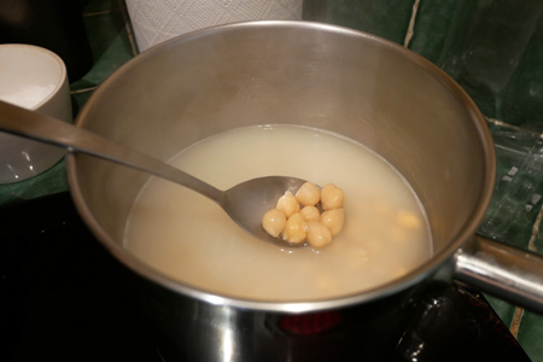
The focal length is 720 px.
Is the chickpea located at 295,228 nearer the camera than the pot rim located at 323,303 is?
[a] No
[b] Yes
a
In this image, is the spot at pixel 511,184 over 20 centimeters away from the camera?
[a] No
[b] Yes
b
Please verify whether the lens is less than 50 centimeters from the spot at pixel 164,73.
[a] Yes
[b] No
a
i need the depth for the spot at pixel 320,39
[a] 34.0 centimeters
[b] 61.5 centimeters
a
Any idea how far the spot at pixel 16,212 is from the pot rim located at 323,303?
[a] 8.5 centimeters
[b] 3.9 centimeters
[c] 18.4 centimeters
c
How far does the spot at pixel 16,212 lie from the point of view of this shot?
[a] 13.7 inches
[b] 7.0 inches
a
